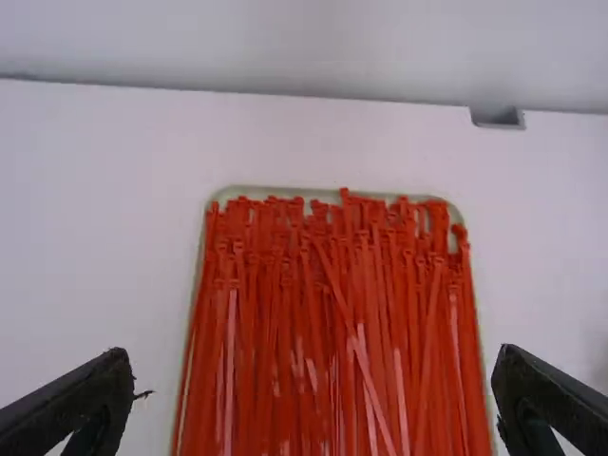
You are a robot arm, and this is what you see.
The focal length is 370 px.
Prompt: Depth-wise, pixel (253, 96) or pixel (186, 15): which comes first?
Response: pixel (186, 15)

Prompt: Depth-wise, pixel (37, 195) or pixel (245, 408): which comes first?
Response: pixel (245, 408)

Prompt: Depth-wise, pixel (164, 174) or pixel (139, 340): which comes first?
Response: pixel (139, 340)

